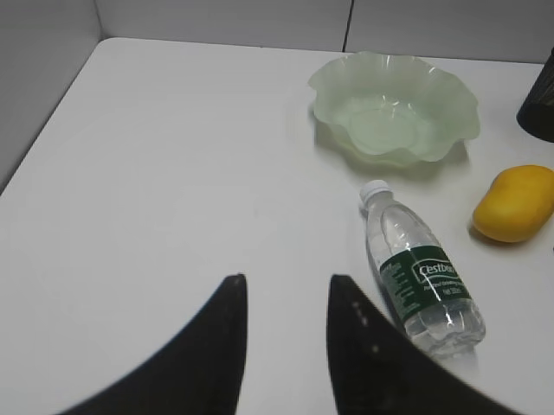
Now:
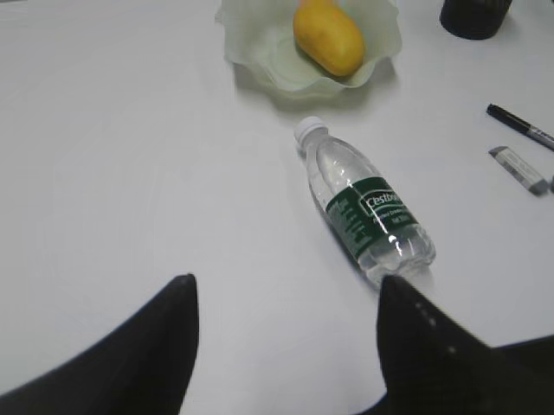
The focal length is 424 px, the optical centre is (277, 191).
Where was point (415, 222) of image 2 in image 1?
[468, 297]
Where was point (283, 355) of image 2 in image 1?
[315, 398]
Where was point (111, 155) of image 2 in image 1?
[194, 181]
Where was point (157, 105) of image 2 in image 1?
[242, 147]
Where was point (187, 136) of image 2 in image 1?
[263, 177]
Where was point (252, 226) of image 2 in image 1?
[307, 270]
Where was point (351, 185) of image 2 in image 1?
[410, 249]
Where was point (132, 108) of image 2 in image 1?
[221, 145]
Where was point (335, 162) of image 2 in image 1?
[396, 225]
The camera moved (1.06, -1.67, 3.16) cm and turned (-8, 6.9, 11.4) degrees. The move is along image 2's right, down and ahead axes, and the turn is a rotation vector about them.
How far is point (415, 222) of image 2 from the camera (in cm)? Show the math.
Same point in image 1: (468, 297)
Lens distortion: small
With the camera's turn undone = (468, 297) rotated by (8, -6.9, -11.4) degrees = (417, 201)
Shift in y = 201 - 222 = -21 px
Pixels from centre = 201 - 191 = 10 px
Depth = (focal length * move down - pixels from centre * move ahead) / shift = (424 * (-1.67) - 10 * 3.16) / (-21) = (-708.08 - 31.6) / (-21) = -739.68 / (-21) = 35.2 cm
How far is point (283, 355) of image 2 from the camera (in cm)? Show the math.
Same point in image 1: (315, 398)
Lens distortion: small
With the camera's turn undone = (315, 398) rotated by (8, -6.9, -11.4) degrees = (295, 322)
Shift in y = 322 - 355 = -33 px
Pixels from centre = 322 - 191 = 131 px
Depth = (focal length * move down - pixels from centre * move ahead) / shift = (424 * (-1.67) - 131 * 3.16) / (-33) = (-708.08 - 413.96) / (-33) = -1122.04 / (-33) = 34.0 cm
